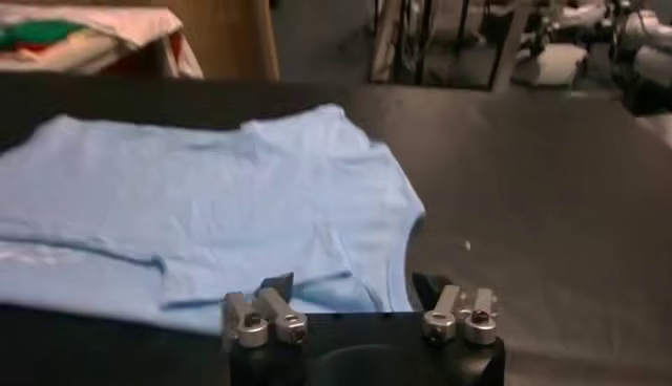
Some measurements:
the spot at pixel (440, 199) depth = 0.41 m
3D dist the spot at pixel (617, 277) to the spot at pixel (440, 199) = 0.18 m
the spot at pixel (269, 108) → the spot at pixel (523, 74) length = 2.58 m
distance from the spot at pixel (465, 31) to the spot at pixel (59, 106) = 3.79 m
